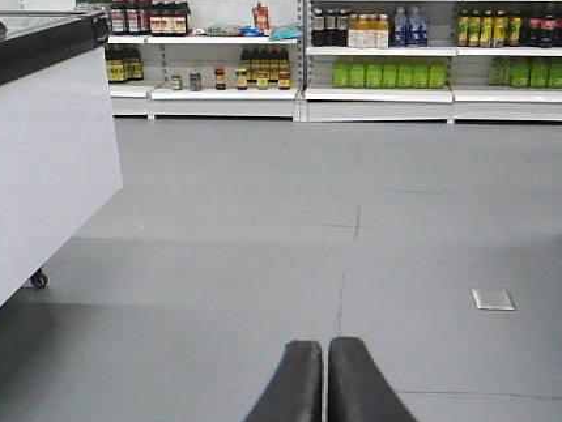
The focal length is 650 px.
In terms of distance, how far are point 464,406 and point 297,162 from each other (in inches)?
74.25

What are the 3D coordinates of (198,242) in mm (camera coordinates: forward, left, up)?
(2385, 303, -115)

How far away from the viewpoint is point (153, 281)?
2112 mm

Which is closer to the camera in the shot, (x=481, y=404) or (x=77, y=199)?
(x=481, y=404)

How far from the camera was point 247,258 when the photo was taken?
2252 millimetres

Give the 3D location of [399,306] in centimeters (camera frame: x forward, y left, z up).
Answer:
(192.2, -35.5, -28.8)

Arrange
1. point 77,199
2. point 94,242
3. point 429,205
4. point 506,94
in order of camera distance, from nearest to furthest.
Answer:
point 77,199 < point 94,242 < point 429,205 < point 506,94

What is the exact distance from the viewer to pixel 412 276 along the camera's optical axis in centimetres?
209.8

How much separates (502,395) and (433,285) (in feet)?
1.807

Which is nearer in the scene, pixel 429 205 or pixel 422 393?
pixel 422 393

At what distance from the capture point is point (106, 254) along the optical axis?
91.00 inches

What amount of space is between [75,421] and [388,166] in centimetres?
201.4

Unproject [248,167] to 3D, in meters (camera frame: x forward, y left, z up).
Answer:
(3.145, 0.155, 0.209)

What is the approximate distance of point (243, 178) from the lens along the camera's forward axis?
301.0cm

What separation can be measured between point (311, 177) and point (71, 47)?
1.531 metres

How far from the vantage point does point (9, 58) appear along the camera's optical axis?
1374mm

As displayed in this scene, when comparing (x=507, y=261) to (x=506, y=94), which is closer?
(x=507, y=261)

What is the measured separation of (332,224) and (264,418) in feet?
7.951

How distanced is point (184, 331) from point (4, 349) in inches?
18.56

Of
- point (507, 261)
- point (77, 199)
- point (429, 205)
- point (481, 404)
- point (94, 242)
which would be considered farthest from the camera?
point (429, 205)

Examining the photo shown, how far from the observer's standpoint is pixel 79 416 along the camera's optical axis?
152.6 cm

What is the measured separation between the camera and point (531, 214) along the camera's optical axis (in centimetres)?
252.6

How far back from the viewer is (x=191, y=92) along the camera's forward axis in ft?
13.160
